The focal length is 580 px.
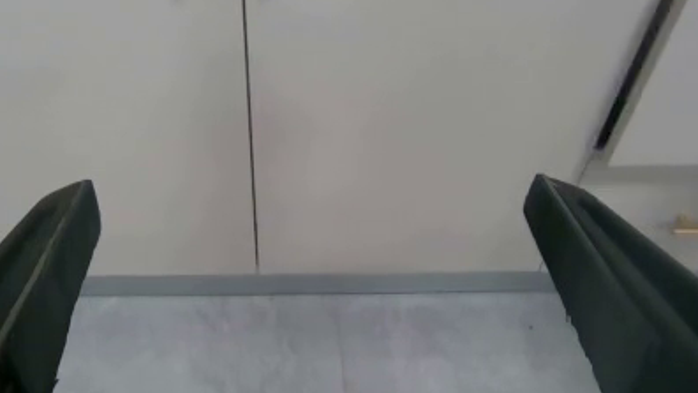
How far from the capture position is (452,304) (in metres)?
0.97

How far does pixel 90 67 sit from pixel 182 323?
0.47 meters

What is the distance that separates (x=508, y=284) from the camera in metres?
0.99

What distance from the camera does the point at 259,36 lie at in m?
0.60

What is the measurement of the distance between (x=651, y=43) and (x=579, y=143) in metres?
0.14

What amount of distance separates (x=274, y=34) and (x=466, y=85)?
0.733 ft

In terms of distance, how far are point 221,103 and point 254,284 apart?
15.33 inches

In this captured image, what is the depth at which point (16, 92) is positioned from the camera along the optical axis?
23.61 inches

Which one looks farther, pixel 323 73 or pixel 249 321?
pixel 249 321

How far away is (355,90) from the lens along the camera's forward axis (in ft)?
2.15

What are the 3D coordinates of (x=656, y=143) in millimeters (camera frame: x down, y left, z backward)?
(-65, -377, -762)

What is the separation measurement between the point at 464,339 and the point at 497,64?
18.09 inches

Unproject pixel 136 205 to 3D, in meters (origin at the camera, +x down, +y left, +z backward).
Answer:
(0.011, 0.283, -0.737)

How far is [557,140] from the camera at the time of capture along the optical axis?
0.74 meters

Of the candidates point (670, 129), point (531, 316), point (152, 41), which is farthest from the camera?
point (531, 316)

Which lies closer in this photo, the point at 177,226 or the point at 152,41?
the point at 152,41

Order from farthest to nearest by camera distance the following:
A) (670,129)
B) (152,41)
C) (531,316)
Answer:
(531,316), (670,129), (152,41)

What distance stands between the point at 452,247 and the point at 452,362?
182 mm

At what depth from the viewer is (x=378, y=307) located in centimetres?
95.9

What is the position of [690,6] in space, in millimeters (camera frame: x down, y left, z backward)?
(-193, -343, -635)

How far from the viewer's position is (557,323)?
958 mm

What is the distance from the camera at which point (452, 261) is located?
88.7 cm
